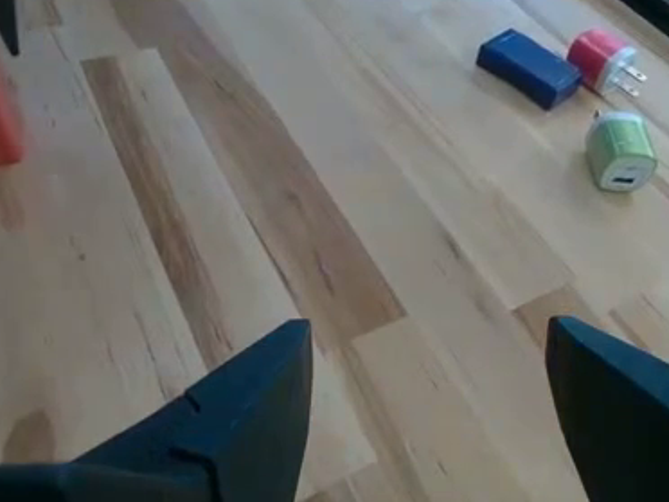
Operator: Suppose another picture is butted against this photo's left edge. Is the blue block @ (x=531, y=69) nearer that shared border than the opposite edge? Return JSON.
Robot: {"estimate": "no"}
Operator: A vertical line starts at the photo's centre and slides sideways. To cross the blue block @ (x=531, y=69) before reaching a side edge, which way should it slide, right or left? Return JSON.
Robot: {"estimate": "right"}
